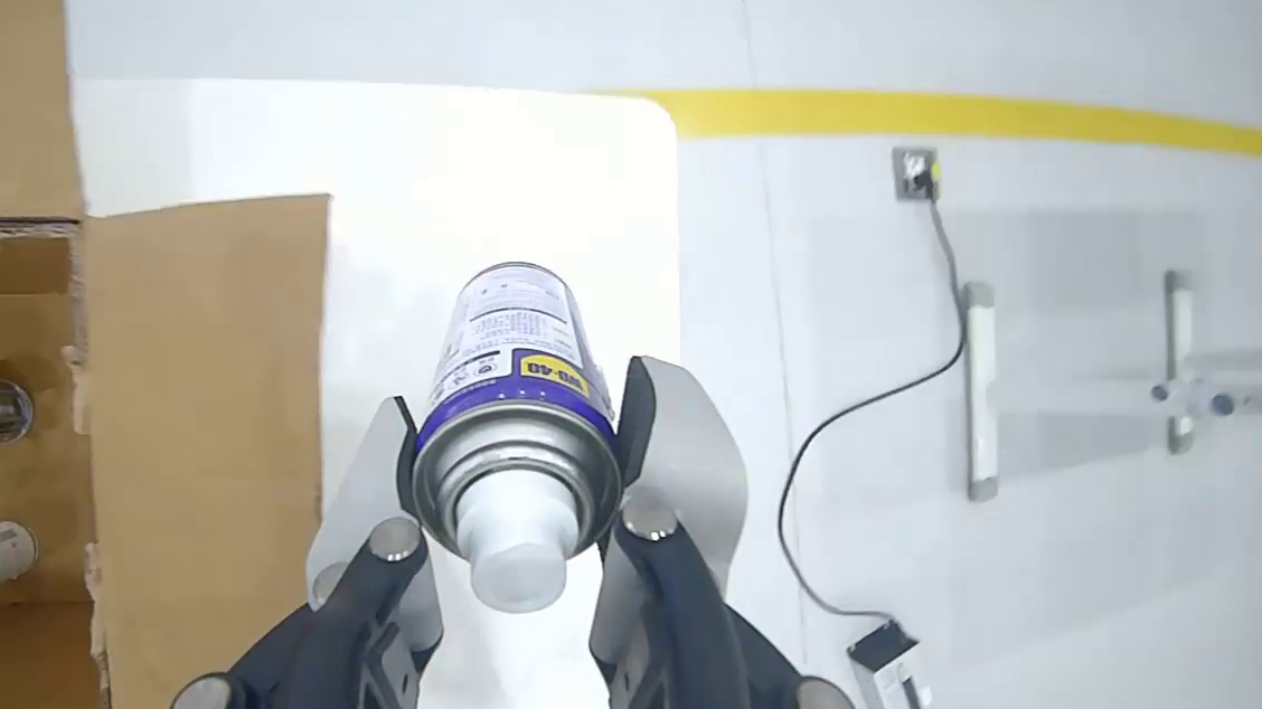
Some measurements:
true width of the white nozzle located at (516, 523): 0.022 m
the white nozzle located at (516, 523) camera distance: 0.096 m
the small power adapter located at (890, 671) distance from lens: 1.023 m
